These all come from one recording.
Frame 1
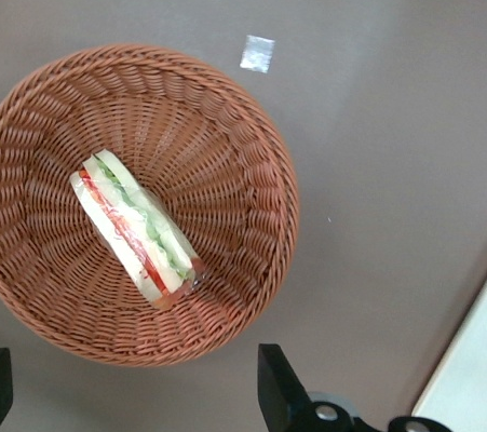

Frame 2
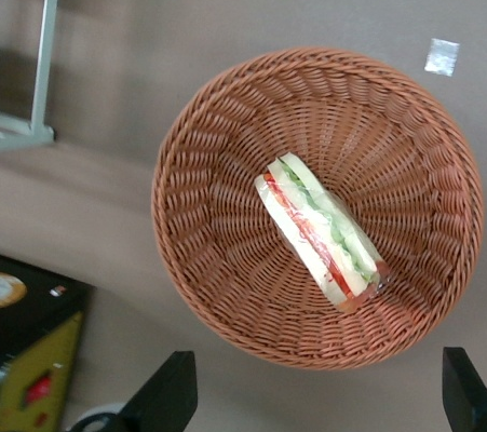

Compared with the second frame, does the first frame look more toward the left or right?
Right
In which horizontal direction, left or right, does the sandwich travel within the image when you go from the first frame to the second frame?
Right
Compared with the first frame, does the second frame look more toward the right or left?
Left
